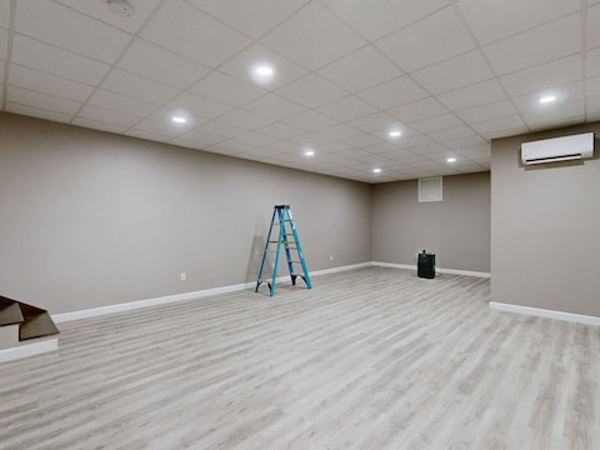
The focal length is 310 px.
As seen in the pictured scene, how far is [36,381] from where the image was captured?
272 centimetres

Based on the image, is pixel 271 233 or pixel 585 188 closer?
pixel 585 188

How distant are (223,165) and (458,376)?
5010 millimetres

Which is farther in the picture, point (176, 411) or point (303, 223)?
point (303, 223)

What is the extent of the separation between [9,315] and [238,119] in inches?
125

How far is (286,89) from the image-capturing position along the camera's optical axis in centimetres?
305

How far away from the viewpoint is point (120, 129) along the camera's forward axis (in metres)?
4.51

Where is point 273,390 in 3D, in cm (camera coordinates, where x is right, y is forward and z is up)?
(-19, 242, -127)

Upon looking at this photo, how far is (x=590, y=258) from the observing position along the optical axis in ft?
12.0

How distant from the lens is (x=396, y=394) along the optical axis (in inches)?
90.5

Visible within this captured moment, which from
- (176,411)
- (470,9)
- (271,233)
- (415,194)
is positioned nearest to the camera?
(470,9)

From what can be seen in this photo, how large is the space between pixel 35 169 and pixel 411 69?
14.8 feet

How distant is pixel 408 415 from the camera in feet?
6.67

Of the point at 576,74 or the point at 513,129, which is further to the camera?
the point at 513,129

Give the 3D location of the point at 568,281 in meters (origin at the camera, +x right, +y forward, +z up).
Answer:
(3.53, 3.83, -0.75)

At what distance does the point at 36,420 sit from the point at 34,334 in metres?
1.51

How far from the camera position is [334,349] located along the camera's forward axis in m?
3.17

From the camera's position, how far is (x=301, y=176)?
747 cm

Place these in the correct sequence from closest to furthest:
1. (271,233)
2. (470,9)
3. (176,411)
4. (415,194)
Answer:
(470,9) < (176,411) < (271,233) < (415,194)

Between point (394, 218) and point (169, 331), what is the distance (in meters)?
6.84

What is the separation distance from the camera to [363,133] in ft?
14.4

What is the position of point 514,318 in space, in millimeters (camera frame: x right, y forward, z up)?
(2943, 4049, -1271)

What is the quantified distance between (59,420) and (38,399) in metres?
0.45
